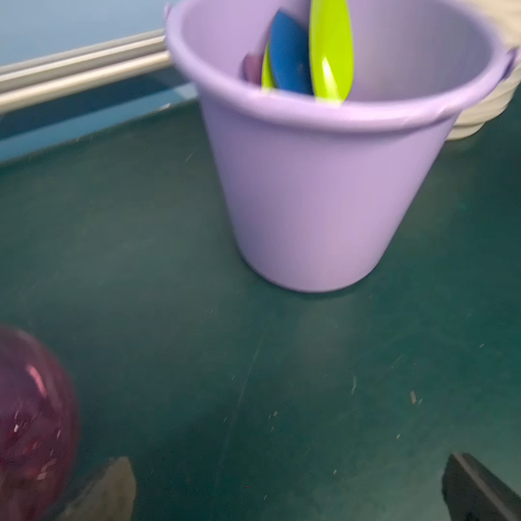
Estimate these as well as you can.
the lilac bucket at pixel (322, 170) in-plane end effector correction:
Right by 18 millimeters and up by 52 millimeters
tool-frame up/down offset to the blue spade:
Up by 111 millimeters
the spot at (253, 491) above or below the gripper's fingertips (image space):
Below
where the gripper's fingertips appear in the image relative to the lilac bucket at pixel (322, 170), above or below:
Below
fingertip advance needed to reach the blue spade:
239 millimeters
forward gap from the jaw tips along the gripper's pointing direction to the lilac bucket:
121 millimeters
